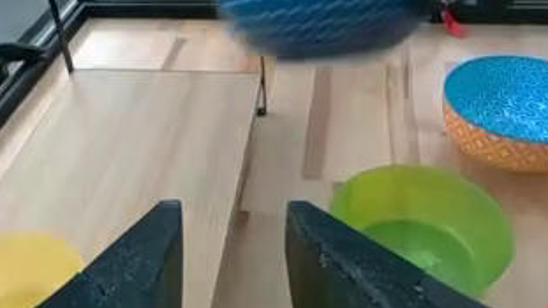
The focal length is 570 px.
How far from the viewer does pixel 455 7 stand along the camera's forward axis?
686 mm

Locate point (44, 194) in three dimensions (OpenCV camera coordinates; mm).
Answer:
(-183, 33, 437)

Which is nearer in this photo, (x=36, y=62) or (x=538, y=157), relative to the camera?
(x=538, y=157)

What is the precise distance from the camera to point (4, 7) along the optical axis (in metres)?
2.670

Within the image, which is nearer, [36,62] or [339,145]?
[339,145]

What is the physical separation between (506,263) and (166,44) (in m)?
0.448

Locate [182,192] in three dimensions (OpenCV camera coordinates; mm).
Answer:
(-71, 30, 436)

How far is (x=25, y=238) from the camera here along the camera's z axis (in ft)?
1.119

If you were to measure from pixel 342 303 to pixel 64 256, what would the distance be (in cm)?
29.5

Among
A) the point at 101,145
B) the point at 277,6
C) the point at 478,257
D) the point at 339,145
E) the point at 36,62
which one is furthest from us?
the point at 36,62

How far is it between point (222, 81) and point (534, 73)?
0.899 feet

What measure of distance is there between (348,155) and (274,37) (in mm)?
265

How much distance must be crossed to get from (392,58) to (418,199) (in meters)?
0.237

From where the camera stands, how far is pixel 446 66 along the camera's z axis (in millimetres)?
631

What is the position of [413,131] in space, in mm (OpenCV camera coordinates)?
(125, -22, 551)

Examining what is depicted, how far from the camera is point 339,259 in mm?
83

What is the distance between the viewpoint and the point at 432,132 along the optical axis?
1.799 feet

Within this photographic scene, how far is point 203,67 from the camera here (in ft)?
2.115

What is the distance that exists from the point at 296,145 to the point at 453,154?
0.134 m

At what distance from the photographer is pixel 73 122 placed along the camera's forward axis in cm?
50.6

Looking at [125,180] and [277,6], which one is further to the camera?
[125,180]

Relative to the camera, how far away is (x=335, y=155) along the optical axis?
0.527 meters

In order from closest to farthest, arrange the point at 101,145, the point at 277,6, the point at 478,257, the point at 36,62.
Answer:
1. the point at 277,6
2. the point at 478,257
3. the point at 101,145
4. the point at 36,62
